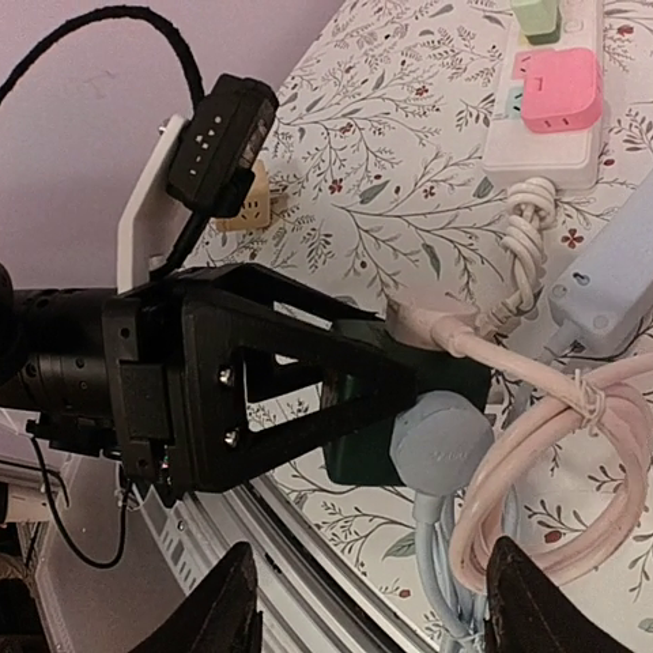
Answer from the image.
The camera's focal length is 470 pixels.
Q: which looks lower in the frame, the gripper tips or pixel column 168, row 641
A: Pixel column 168, row 641 is lower in the frame.
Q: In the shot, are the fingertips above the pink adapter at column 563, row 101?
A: No.
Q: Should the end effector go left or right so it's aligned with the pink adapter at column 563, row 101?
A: Right, I think.
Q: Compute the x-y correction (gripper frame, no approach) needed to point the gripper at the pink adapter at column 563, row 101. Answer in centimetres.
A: The gripper should go 12.8 centimetres to the right and 11.0 centimetres up.
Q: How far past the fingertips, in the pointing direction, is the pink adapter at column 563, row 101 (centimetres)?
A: Roughly 23.0 centimetres ahead of the tips.
